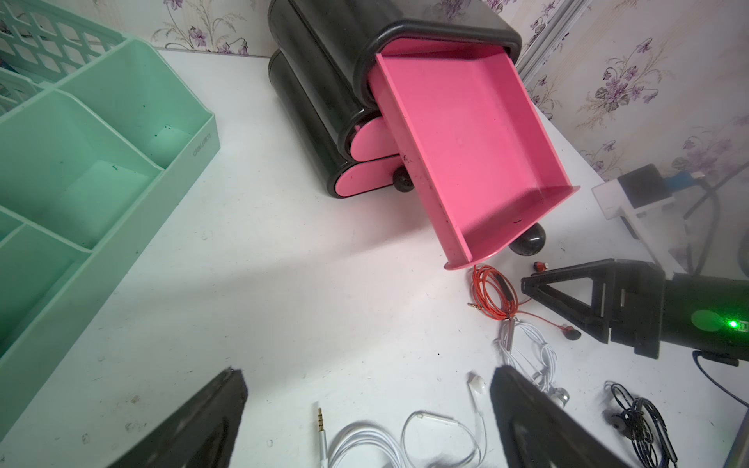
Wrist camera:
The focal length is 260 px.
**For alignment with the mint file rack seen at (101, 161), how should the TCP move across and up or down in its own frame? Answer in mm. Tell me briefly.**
232 millimeters to the left and 36 millimeters up.

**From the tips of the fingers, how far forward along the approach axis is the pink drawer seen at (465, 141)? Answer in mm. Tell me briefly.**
About 193 millimeters along the axis.

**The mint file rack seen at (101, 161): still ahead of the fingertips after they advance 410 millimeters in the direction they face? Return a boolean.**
False

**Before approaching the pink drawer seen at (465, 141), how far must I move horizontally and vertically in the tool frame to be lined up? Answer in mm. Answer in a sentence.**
Shift 90 millimeters to the right and 47 millimeters up.

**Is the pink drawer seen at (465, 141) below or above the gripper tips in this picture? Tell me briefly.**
The pink drawer seen at (465, 141) appears above the gripper tips in the picture.

